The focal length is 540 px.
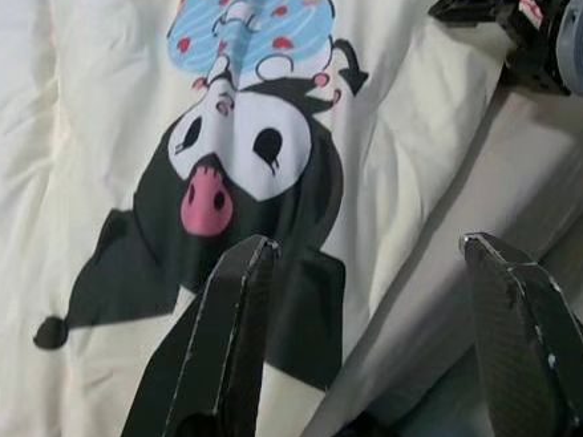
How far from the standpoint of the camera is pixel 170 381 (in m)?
0.07

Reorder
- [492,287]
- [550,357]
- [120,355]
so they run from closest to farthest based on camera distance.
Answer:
1. [550,357]
2. [492,287]
3. [120,355]

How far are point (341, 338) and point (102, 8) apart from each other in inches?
12.37

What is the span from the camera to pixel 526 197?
358mm

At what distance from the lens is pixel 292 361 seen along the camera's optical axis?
0.32 meters

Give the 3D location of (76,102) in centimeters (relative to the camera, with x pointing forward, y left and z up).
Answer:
(39.6, 15.2, 8.2)

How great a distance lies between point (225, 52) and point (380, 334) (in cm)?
21.8

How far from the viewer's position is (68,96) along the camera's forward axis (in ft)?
1.32

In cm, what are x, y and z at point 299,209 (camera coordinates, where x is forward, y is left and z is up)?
(33.3, -0.5, 0.5)

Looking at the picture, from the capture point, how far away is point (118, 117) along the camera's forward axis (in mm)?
382

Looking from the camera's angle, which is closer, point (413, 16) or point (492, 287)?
point (492, 287)

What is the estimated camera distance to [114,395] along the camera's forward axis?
0.993 ft

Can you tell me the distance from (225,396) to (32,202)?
13.16 inches

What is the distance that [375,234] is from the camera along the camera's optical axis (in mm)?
344

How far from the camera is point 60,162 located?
0.38 meters

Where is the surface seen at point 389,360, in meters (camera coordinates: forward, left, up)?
(0.339, -0.061, -0.089)

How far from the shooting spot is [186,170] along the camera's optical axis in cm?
34.3

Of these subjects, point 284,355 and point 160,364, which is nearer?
point 160,364

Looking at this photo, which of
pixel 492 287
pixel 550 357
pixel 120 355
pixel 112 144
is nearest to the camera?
pixel 550 357

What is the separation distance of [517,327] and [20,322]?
312mm

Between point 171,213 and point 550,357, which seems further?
point 171,213

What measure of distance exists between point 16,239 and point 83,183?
0.05 m

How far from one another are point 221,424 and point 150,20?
0.41 meters
